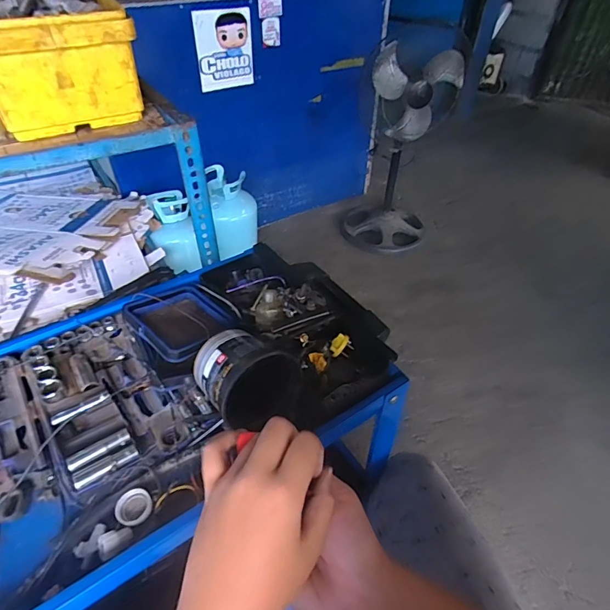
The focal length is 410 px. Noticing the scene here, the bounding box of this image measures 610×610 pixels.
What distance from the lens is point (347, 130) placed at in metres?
1.782

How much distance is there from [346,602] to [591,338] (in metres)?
1.778

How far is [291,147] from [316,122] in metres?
0.142

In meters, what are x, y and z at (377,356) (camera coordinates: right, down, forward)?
(0.090, 0.064, 0.512)

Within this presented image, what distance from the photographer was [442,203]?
1982 mm

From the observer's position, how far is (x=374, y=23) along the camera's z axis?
1.529m

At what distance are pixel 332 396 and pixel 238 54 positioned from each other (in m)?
1.325

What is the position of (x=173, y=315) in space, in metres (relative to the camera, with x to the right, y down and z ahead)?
(-0.178, 0.014, 0.559)

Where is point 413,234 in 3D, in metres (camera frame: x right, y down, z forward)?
(0.488, -0.316, 1.849)

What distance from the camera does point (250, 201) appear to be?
1.578m

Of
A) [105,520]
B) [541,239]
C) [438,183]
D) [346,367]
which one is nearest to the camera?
[105,520]

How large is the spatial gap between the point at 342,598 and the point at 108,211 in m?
1.393

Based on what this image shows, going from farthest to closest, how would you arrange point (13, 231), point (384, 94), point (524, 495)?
point (384, 94) → point (13, 231) → point (524, 495)

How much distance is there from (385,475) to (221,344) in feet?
1.089

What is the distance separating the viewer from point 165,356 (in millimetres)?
501

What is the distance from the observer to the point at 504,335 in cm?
172.5

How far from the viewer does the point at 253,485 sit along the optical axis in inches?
10.31

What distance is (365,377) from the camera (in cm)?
51.0

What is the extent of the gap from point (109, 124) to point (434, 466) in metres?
0.670

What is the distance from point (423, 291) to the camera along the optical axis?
177.1 cm

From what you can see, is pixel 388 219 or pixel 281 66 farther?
pixel 388 219

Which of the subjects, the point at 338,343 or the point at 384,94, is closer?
the point at 338,343

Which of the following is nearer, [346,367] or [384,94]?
[346,367]
